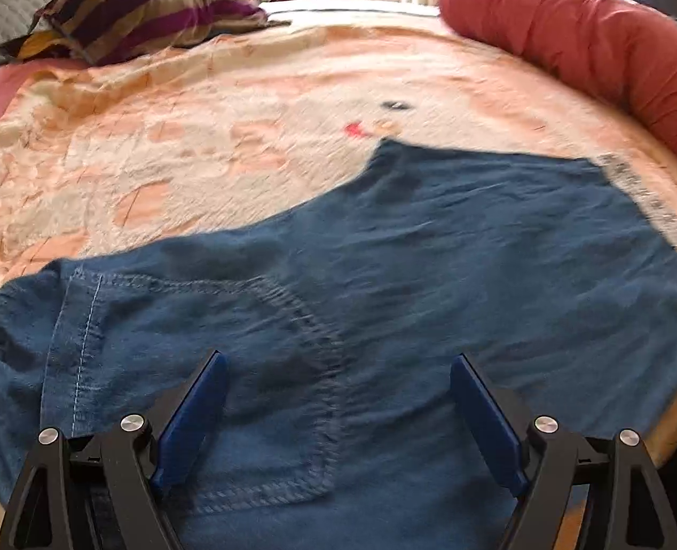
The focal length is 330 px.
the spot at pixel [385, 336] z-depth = 13.4 cm
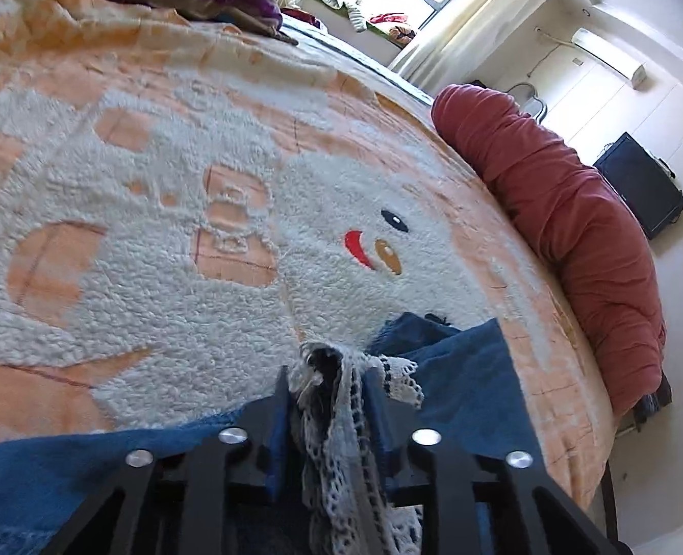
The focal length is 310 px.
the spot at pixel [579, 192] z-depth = 57.3 cm
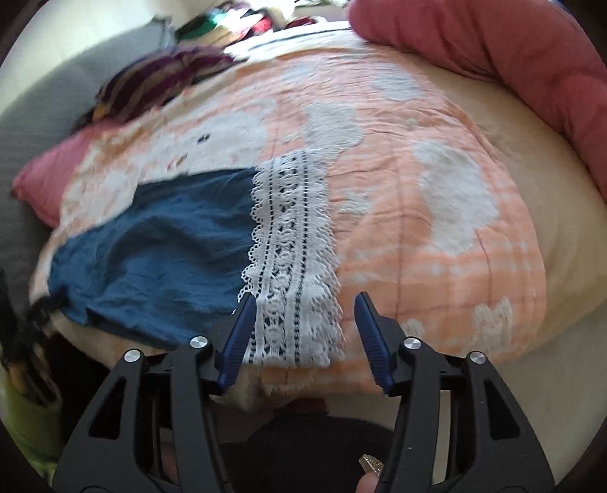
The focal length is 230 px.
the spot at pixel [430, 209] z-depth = 17.8 cm
